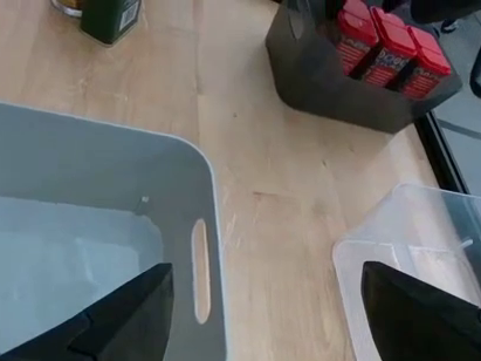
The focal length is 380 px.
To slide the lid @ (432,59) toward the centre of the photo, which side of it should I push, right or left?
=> Right.
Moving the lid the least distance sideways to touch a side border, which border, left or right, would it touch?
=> Right.
